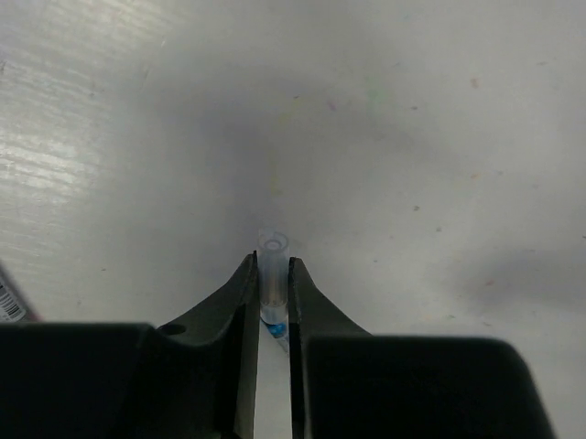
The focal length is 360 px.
Prompt: Work out how far point x=380, y=228 is from the camera's viewpoint. I need it in inches.
Response: 8.3

Prompt: Estimate the camera's range to point x=83, y=250. I need it in inches.
Response: 6.3

Prompt: I'm wondering how far point x=500, y=20 is from point x=233, y=83. I need it in inches.
Response: 5.8

Prompt: whats closer to the camera point x=500, y=20 or point x=81, y=37
Response: point x=81, y=37

Prompt: Give me the depth of point x=233, y=83. I need it in inches.
Response: 6.1

Prompt: How far back from the lens is point x=22, y=254 (inches)?
Response: 6.0

Prompt: How far off is point x=261, y=173 from whoever took this picture (inches)?
Response: 6.9

